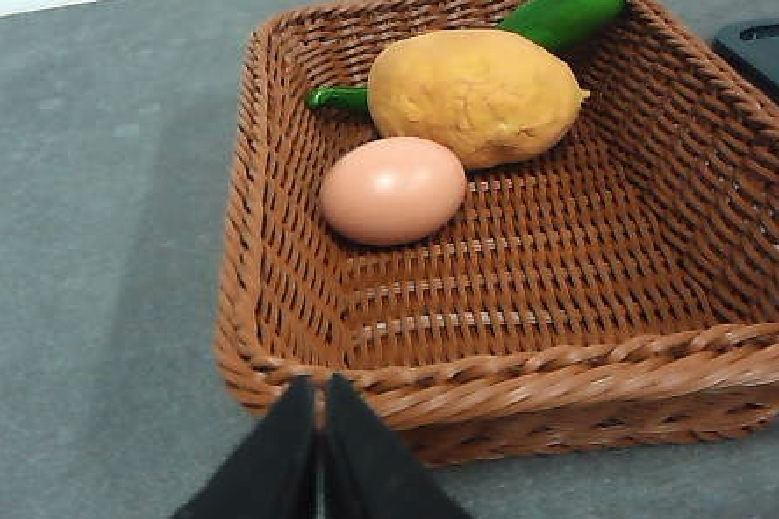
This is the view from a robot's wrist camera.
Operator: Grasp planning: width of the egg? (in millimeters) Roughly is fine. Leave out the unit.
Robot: 59
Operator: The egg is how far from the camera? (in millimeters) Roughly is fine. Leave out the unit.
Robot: 310
